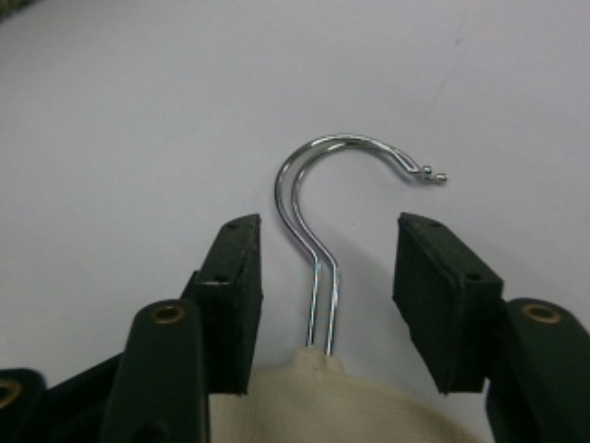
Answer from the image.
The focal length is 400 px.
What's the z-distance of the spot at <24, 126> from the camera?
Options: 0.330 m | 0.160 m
0.160 m
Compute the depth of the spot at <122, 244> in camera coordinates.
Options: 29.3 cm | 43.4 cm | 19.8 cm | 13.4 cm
13.4 cm
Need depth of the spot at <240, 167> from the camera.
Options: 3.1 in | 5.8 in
5.8 in
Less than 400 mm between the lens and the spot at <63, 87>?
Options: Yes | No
Yes
